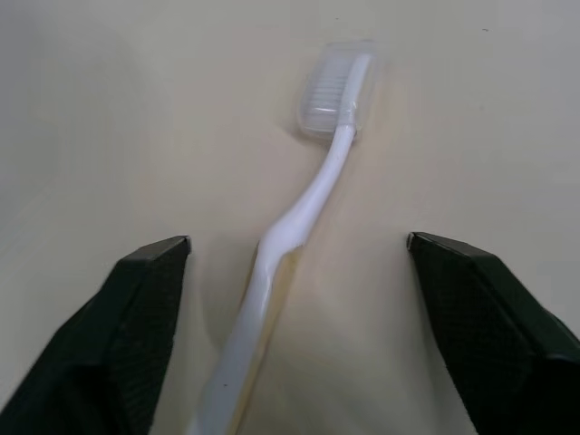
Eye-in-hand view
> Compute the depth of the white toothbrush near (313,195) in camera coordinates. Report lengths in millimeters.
roughly 96 millimeters
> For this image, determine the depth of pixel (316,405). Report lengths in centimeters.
roughly 8.5 centimeters
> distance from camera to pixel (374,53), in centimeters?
roughly 12.6 centimeters
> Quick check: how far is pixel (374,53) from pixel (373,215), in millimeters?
roughly 62 millimeters
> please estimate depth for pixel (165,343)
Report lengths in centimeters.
roughly 7.6 centimeters
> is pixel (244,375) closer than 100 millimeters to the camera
yes
